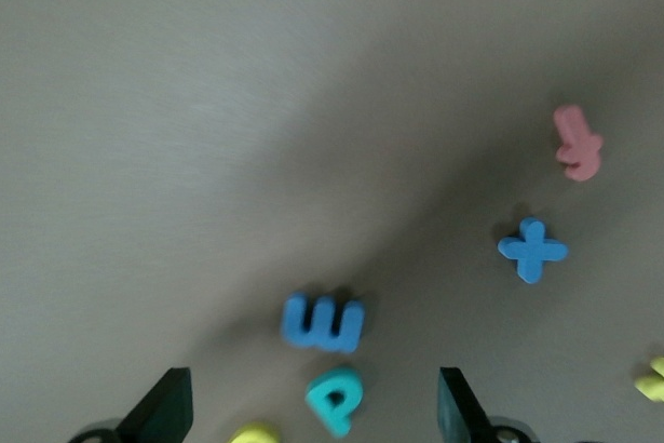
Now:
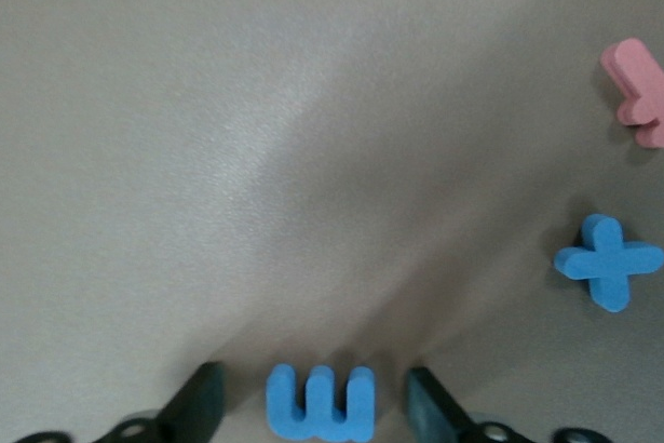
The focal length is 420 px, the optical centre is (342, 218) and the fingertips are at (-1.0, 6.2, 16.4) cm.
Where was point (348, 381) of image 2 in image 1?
[344, 309]
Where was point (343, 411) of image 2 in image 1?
[337, 329]
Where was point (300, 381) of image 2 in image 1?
[309, 305]
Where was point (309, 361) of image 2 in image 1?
[317, 290]
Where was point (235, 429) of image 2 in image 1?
[255, 337]
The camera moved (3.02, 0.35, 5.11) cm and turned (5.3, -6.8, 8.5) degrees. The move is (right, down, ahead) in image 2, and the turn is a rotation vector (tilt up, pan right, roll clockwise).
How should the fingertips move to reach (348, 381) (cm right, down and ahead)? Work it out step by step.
In image 1: (344, 309)
Lens distortion: small
Corrected for the turn = (344, 309) rotated by (-5.3, 6.8, -8.5) degrees = (412, 347)
Parallax in x = 412 - 348 = 64 px
Pixels from centre = 412 - 342 = 70 px
Depth = (focal length · move right - pixels from centre · move ahead) / parallax = (420 · 3.02 - 70 · 5.11) / 64 = (1268.4 - 357.7) / 64 = 910.7 / 64 = 14.2 cm
Right of the camera = (x - centre x) · depth / focal length = (348 - 342) · 14.2 / 420 = 0.2 cm
Down from the camera = (y - centre y) · depth / focal length = (381 - 218) · 14.2 / 420 = 5.5 cm
Offset = (right, down, depth) - fingertips = (0.2, 5.5, 14.2) - (-1.0, 6.2, 16.4) = (1.2, -0.7, -2.2) cm
Between the fingers? yes
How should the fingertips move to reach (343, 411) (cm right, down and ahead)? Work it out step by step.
In image 1: (337, 329)
Lens distortion: small
Corrected for the turn = (337, 329) rotated by (-5.3, 6.8, -8.5) degrees = (408, 368)
Parallax in x = 408 - 343 = 65 px
Pixels from centre = 408 - 342 = 66 px
Depth = (focal length · move right - pixels from centre · move ahead) / parallax = (420 · 3.02 - 66 · 5.11) / 65 = (1268.4 - 337.26) / 65 = 931.14 / 65 = 14.3 cm
Right of the camera = (x - centre x) · depth / focal length = (343 - 342) · 14.3 / 420 = 0.0 cm
Down from the camera = (y - centre y) · depth / focal length = (411 - 218) · 14.3 / 420 = 6.6 cm
Offset = (right, down, depth) - fingertips = (0.0, 6.6, 14.3) - (-1.0, 6.2, 16.4) = (1.0, 0.4, -2.1) cm
Between the fingers? yes
